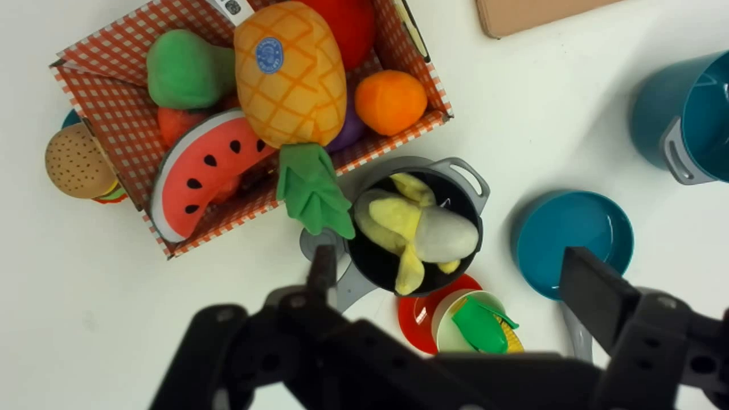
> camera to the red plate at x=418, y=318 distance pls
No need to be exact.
~45 cm
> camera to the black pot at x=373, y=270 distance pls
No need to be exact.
~38 cm
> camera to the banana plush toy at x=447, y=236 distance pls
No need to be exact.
~34 cm
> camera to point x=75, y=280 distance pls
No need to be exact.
~46 cm
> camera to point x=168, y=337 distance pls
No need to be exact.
~47 cm
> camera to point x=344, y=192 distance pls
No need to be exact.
~43 cm
